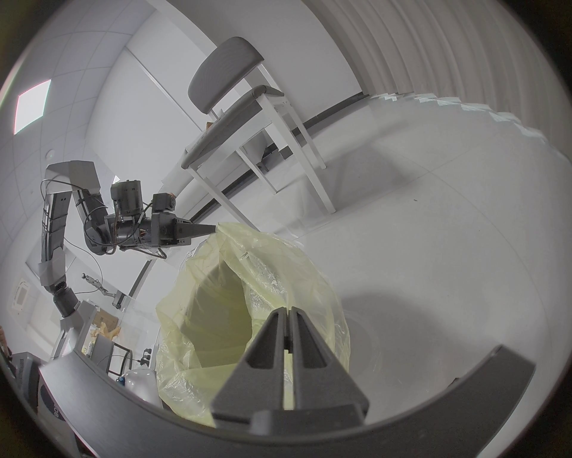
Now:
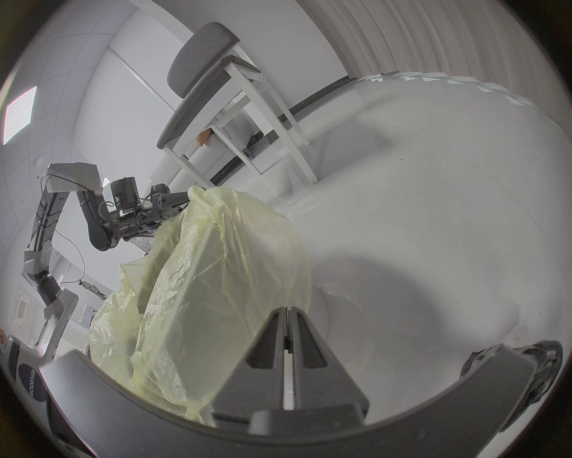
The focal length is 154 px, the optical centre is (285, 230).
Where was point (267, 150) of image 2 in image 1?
[281, 165]
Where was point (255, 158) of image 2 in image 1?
[269, 172]
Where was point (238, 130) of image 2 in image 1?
[254, 145]
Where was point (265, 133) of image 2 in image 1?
[280, 149]
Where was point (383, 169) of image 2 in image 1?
[398, 208]
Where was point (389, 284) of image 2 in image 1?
[396, 318]
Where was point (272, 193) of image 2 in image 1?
[289, 216]
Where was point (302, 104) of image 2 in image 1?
[316, 119]
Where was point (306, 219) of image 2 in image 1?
[325, 249]
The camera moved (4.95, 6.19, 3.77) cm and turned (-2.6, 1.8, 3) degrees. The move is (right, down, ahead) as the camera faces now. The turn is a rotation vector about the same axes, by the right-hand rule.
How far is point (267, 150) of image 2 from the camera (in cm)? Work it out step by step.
Match in image 1: (281, 165)
Lens distortion: too large to triangulate
Estimated depth ≈ 119.0 cm
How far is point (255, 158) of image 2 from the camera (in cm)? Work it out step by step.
Match in image 1: (269, 172)
Lens distortion: small
Corrected for the turn = (269, 172) rotated by (2.6, -1.8, -3) degrees = (260, 165)
Shift in y = 165 - 158 = 7 px, too small to triangulate
Estimated depth ≈ 126.5 cm
